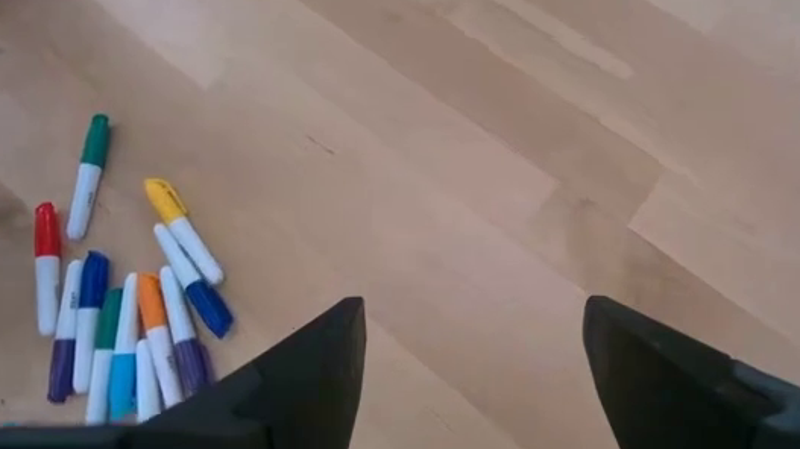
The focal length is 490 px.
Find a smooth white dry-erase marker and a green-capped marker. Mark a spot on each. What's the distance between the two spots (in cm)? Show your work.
Smooth white dry-erase marker: pixel (97, 137), depth ≈ 33.5 cm
Green-capped marker: pixel (114, 296), depth ≈ 30.9 cm
Gap across the image ≈ 11.0 cm
Depth gap = 33.5 - 30.9 = 2.6 cm
Straight-line distance = √(gap across the image² + depth gap²) = √(11.0² + 2.6²) = 11.3 cm
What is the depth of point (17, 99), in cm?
36.1
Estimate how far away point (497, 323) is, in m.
0.292
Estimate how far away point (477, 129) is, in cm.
32.4
